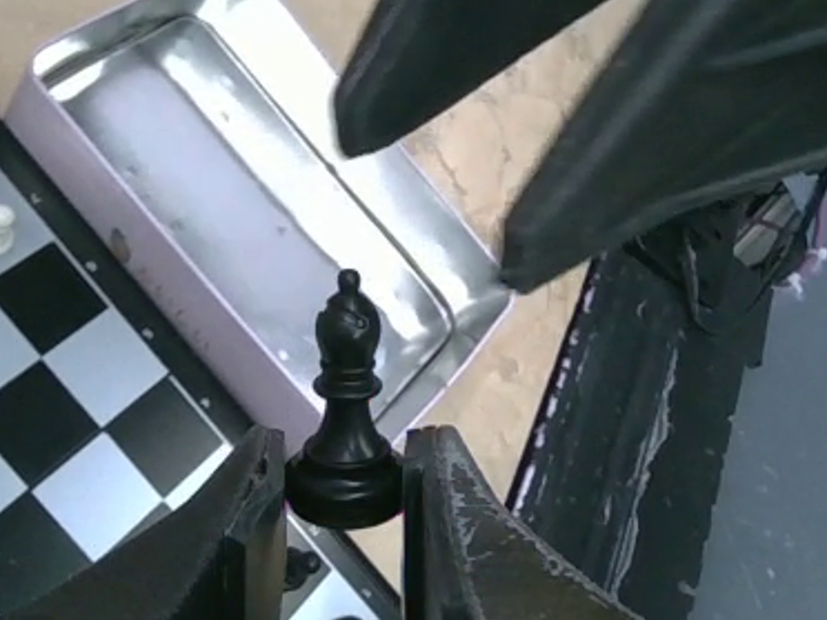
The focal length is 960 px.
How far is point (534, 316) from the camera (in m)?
0.484
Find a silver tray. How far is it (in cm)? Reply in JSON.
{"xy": [190, 172], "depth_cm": 40.0}
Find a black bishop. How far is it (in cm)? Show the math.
Location: (345, 392)
Opposite edges: (330, 297), (346, 530)
Apparent span = √((346 - 330)² + (530 - 297)²) = 234 px
Physical span ≈ 3.4 cm
Distance = focal length · physical span / apparent span = 960 · 3.4 / 234 = 13.9 cm
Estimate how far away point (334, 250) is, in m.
0.429
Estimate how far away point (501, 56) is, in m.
0.155
